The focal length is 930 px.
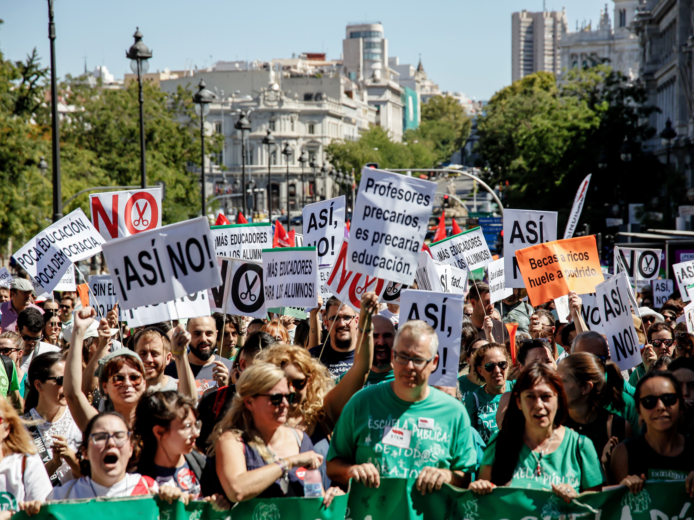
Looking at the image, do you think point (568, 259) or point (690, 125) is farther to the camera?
point (690, 125)

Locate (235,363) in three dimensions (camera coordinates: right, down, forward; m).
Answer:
(-0.77, 0.72, 6.45)

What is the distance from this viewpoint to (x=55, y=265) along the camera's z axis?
1073 cm

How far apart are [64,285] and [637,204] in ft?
102

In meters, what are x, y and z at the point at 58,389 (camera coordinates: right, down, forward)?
(-1.81, 0.81, 5.86)

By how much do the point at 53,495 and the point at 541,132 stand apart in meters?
47.2

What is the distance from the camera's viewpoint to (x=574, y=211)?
13181 millimetres

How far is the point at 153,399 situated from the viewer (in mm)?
4747

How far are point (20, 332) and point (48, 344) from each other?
1.83 feet

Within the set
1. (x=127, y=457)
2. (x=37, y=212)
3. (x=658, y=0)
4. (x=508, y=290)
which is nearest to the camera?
(x=127, y=457)

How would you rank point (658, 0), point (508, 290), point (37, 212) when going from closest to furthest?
point (508, 290) < point (37, 212) < point (658, 0)

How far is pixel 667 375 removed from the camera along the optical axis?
4.87 m

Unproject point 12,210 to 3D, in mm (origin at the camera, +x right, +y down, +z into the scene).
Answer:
(-10635, -1566, 29783)

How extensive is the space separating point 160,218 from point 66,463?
17.5 ft

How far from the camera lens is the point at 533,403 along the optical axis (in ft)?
15.4

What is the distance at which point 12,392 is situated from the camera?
787cm

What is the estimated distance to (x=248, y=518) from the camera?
4.63 meters

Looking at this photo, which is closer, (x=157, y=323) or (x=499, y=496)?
(x=499, y=496)

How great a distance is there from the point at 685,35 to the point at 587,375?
5465 cm

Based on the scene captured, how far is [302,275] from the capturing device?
8.85 metres

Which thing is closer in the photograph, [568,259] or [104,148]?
[568,259]

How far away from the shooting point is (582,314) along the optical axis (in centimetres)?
943

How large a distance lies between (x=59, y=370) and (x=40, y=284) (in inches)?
203
